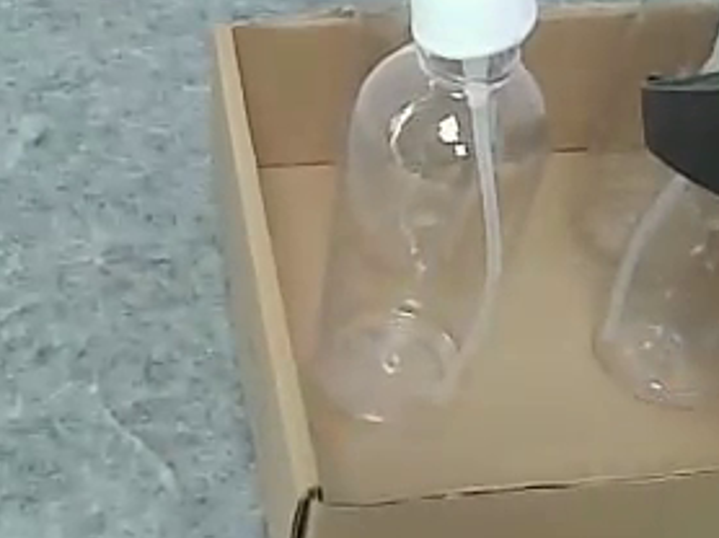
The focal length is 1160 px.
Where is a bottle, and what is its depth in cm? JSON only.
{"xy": [446, 143], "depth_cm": 23.3}
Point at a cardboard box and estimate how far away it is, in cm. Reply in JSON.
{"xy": [526, 505], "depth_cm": 23.6}
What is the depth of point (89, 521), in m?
0.28
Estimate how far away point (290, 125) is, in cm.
34.3
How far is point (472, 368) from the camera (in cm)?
30.5
